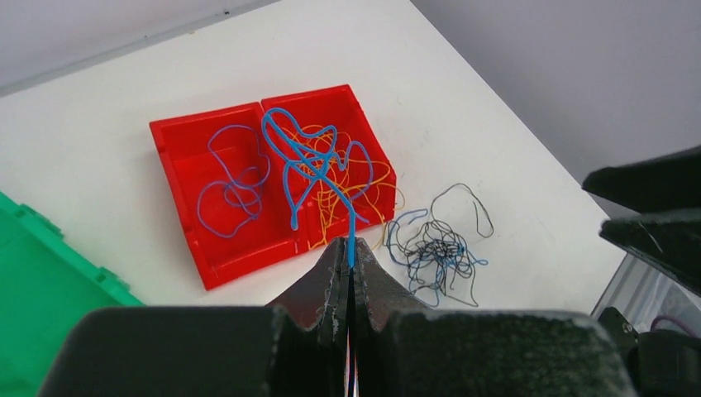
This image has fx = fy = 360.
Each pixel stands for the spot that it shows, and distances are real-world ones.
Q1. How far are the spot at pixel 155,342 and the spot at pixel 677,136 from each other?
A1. 74.3 cm

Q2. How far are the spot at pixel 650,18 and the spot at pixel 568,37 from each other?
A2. 11.1 cm

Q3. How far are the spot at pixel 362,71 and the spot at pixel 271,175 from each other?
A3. 27.5 cm

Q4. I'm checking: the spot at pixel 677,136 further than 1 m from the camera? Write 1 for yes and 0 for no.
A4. 0

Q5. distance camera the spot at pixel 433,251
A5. 50.3 cm

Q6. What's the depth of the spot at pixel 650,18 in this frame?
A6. 49.1 cm

